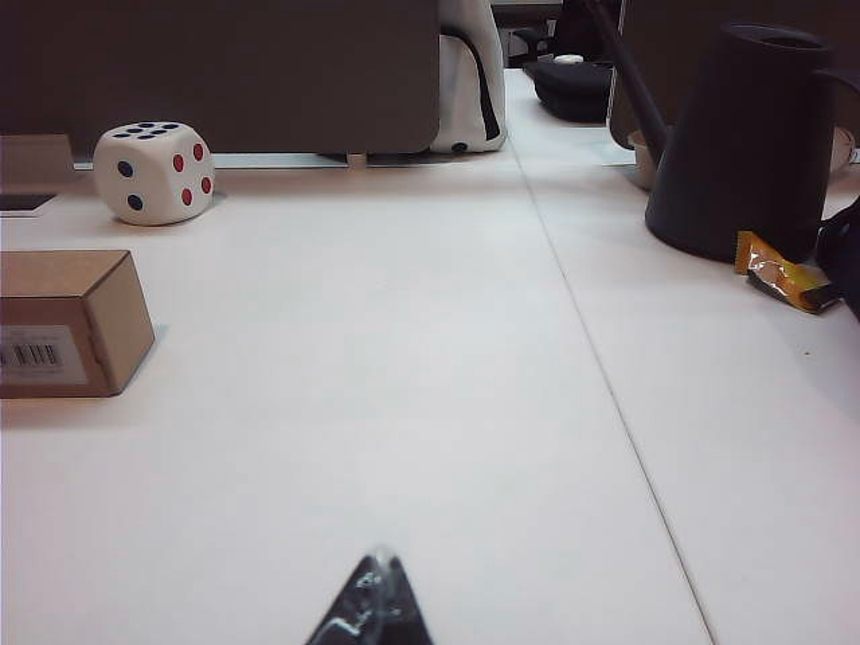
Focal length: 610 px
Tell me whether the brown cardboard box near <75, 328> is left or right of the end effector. left
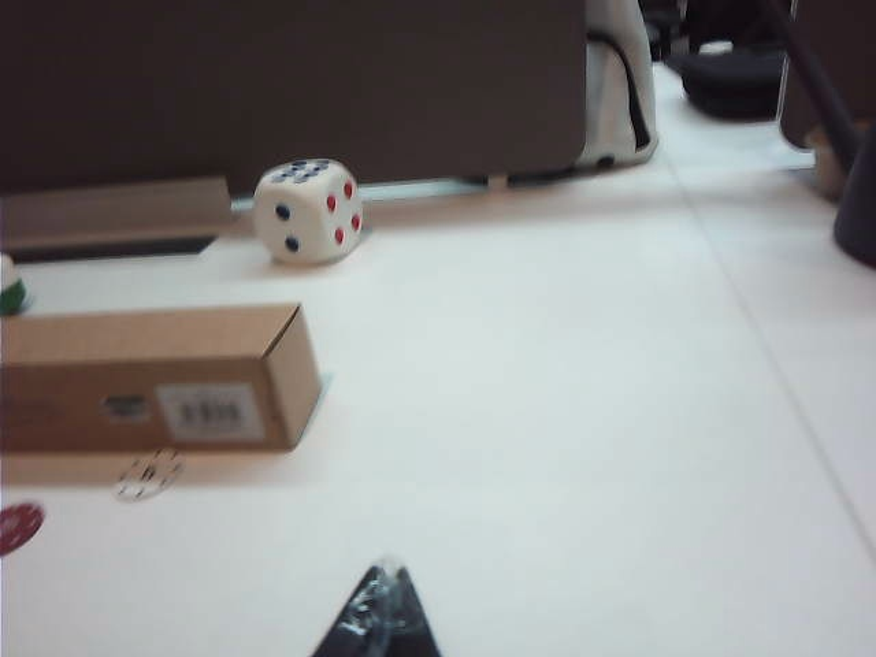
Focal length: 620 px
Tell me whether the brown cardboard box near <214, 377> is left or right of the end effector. left
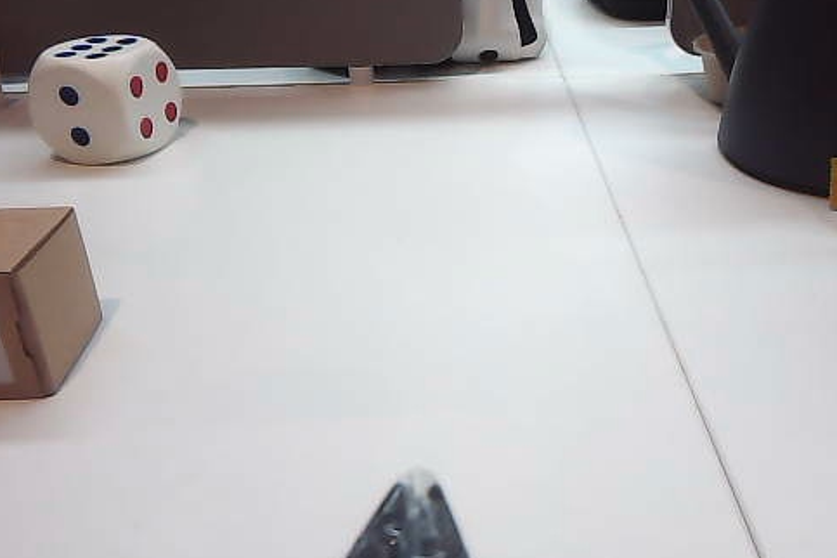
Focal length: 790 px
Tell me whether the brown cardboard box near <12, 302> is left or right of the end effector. left
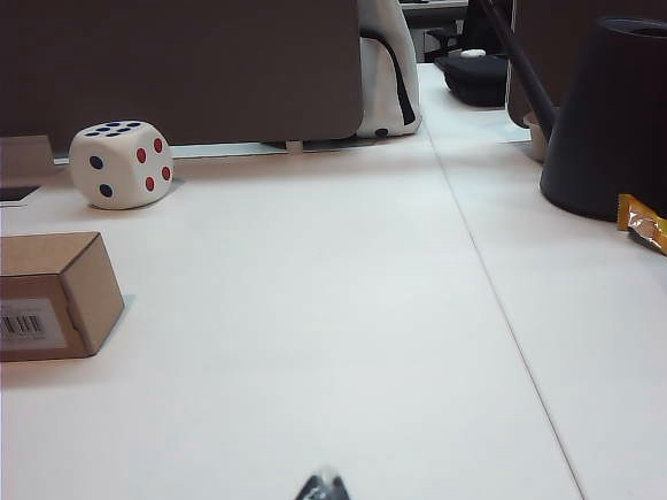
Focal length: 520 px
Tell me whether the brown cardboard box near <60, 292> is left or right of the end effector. left
